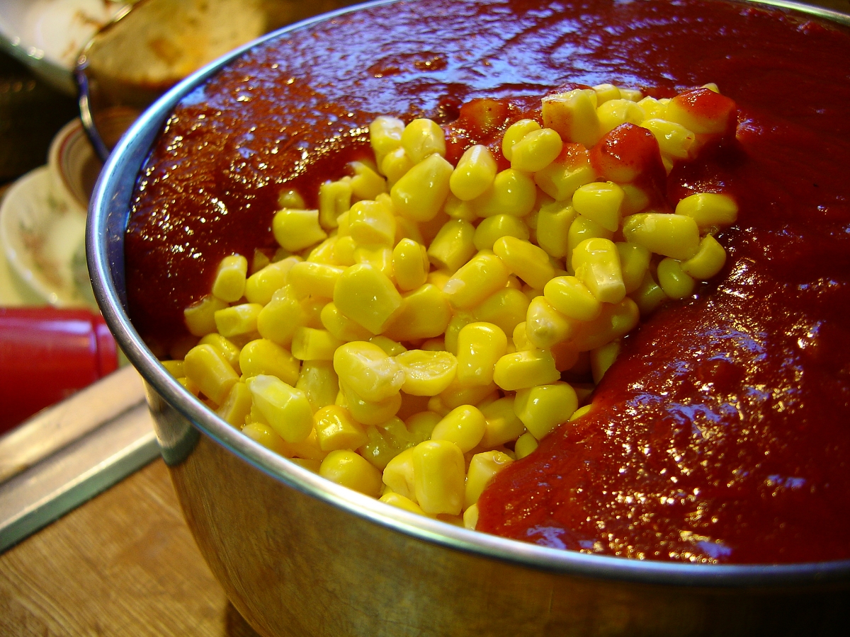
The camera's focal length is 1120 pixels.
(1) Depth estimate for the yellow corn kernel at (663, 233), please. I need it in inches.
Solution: 6in
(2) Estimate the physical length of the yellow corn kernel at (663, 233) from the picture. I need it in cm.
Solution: 1cm
